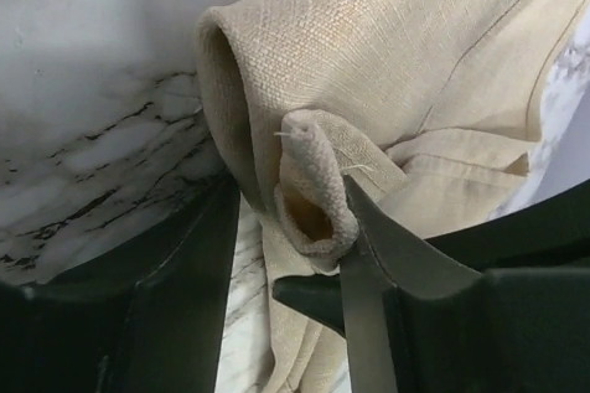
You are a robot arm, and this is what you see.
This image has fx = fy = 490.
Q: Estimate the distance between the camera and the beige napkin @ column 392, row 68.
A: 16.7 centimeters
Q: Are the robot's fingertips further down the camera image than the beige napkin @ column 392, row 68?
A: Yes
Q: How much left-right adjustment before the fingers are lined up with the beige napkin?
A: Right by 3.6 centimeters
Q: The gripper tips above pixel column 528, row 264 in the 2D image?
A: Yes
